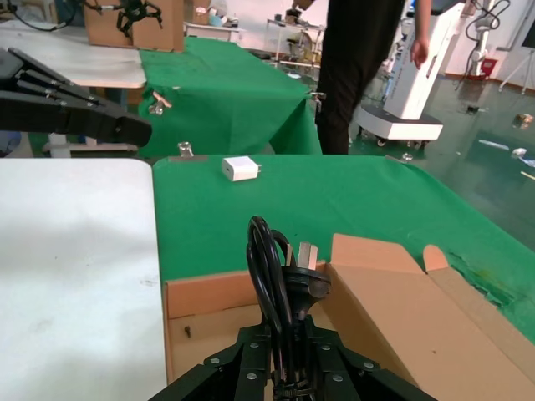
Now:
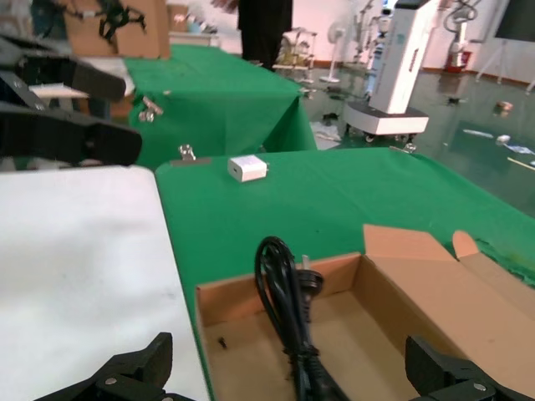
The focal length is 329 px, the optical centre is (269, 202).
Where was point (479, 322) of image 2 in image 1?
[424, 332]
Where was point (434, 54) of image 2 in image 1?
[456, 61]
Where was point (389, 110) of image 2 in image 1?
[403, 116]
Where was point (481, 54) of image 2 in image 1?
[507, 63]
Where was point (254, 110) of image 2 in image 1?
[261, 110]
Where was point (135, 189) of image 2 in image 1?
[131, 181]
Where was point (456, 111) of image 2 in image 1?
[475, 120]
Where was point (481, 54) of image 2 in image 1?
[506, 63]
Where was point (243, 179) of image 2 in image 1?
[234, 178]
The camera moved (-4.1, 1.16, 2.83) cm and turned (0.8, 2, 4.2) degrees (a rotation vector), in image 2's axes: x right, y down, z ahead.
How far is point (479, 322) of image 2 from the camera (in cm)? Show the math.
Same point in image 1: (424, 332)
Lens distortion: small
Without the rotation = (424, 332) rotated by (-0.8, -2, -4.2) degrees = (420, 324)
Parallax in x = 420 - 479 = -59 px
Pixels from centre = 420 - 269 = 151 px
Depth = (focal length * move right - pixels from centre * move ahead) / parallax = (329 * (-4.1) - 151 * 2.83) / (-59) = (-1348.9 - 427.33) / (-59) = -1776.23 / (-59) = 30.1 cm
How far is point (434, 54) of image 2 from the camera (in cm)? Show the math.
Same point in image 1: (456, 61)
Lens distortion: small
Without the rotation = (456, 61) rotated by (-0.8, -2, -4.2) degrees = (430, 56)
Parallax in x = 430 - 434 = -4 px, too small to triangulate
Depth by eye ~ 628.5 cm
